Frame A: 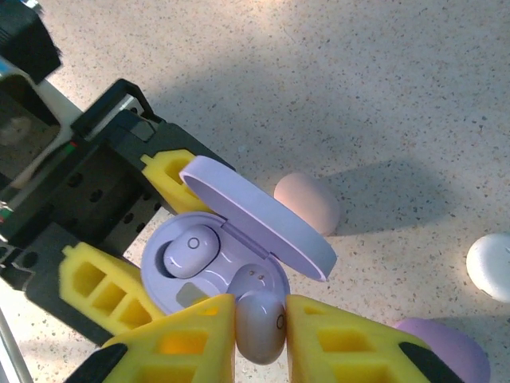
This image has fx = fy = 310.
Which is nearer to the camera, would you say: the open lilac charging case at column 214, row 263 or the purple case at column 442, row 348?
the open lilac charging case
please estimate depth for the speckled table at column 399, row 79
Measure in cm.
30.2 cm
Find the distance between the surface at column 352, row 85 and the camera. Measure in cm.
31.1 cm
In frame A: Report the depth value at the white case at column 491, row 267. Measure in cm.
21.4 cm
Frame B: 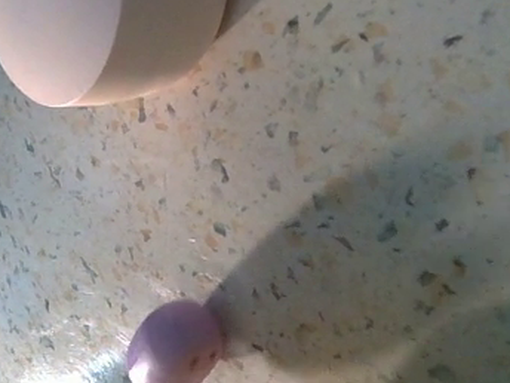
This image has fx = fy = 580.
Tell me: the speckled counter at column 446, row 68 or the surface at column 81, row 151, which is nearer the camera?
the speckled counter at column 446, row 68
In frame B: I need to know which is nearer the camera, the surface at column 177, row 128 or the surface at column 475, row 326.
the surface at column 475, row 326
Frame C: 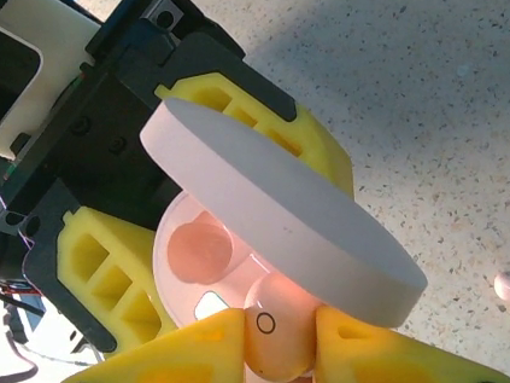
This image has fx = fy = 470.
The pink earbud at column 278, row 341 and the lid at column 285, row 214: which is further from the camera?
the pink earbud
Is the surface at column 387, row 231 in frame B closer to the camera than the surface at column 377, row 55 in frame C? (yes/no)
yes
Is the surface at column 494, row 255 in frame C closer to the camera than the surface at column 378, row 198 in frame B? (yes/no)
no
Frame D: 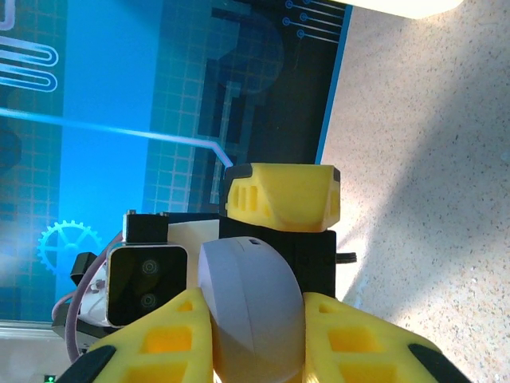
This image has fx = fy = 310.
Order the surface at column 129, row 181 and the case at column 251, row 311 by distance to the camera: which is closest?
the case at column 251, row 311
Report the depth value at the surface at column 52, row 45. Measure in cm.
65.8 cm
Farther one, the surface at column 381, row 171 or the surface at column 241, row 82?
the surface at column 241, row 82
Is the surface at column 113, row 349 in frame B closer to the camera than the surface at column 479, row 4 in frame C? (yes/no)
yes
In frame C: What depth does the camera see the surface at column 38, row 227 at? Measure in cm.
14.0 cm
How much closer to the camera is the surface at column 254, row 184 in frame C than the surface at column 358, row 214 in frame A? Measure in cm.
19.7 cm
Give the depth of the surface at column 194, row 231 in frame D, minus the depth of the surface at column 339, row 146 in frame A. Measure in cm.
-9.8 cm
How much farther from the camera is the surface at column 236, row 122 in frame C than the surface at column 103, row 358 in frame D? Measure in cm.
3.3 cm
